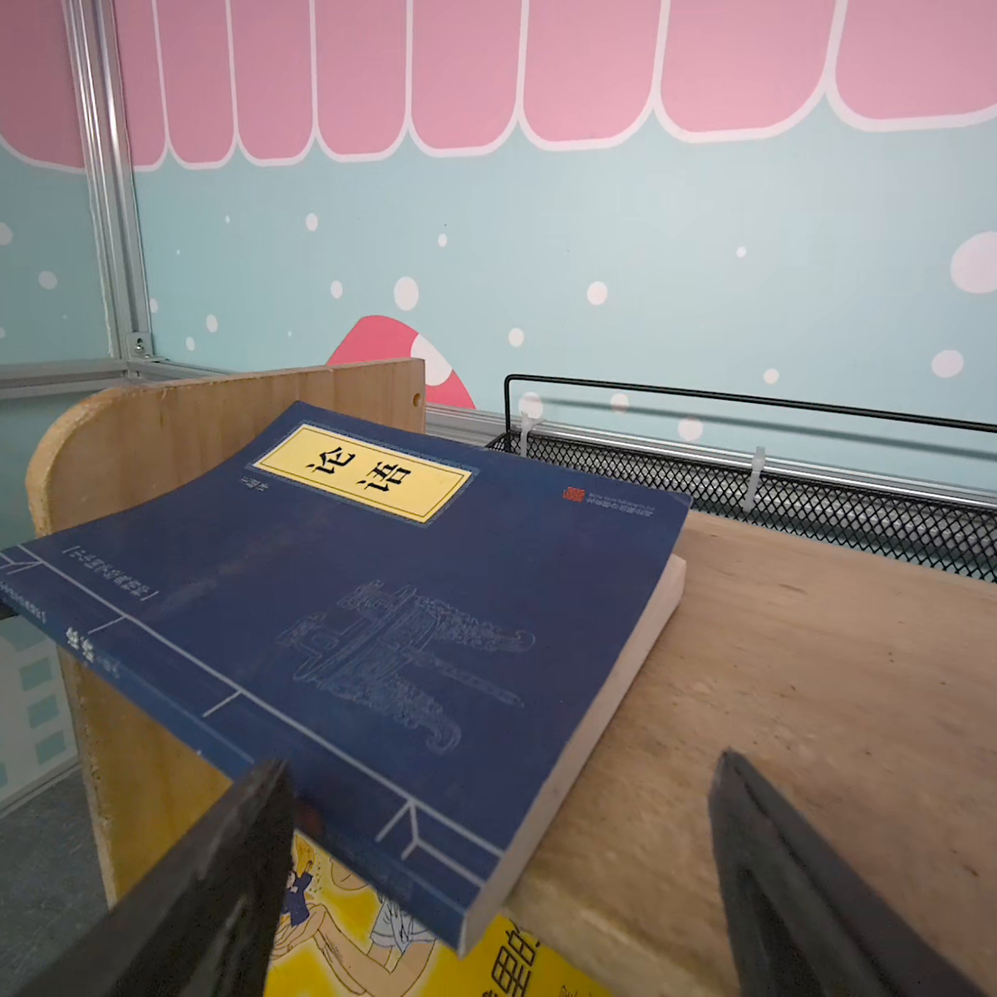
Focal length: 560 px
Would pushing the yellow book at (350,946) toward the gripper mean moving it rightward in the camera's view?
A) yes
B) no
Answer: A
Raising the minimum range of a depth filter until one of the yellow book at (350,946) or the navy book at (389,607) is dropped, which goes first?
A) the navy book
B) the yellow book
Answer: A
